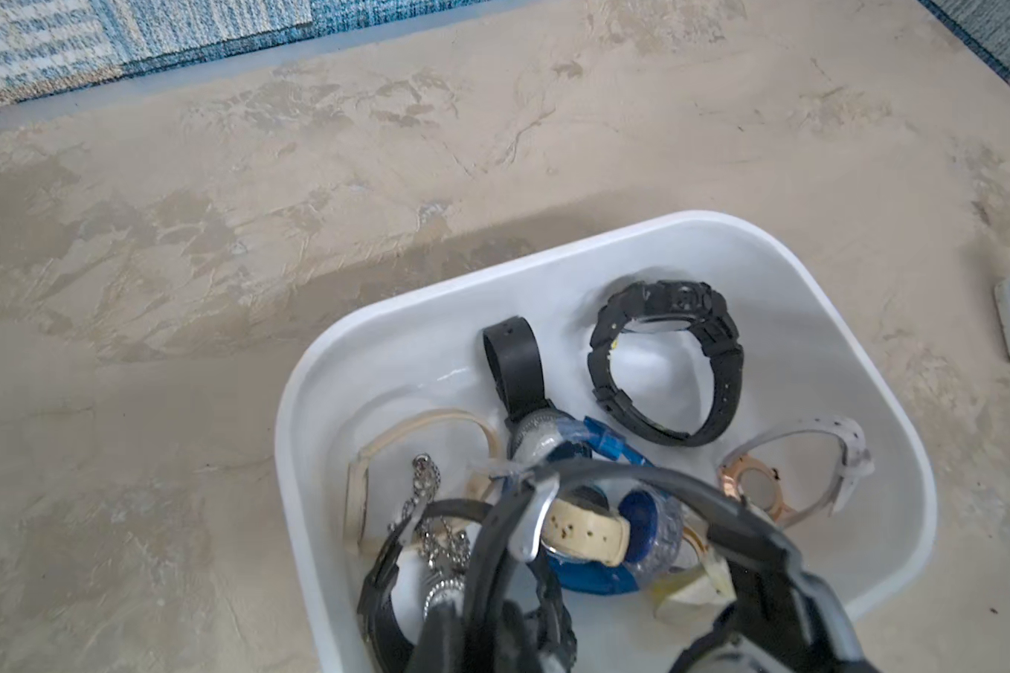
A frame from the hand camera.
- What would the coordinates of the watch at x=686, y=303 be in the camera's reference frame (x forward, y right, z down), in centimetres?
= 23.0, 9.7, -1.6
